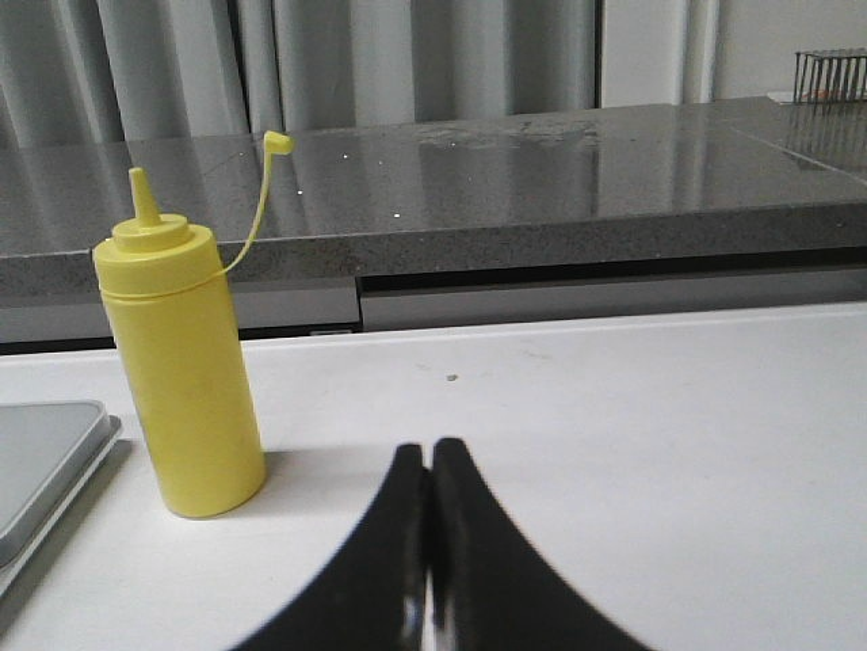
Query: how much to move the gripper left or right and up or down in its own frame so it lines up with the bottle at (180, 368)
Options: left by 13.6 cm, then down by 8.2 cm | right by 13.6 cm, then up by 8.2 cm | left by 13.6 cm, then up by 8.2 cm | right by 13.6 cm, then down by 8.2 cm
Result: left by 13.6 cm, then down by 8.2 cm
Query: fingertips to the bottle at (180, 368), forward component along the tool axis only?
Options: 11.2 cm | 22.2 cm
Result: 22.2 cm
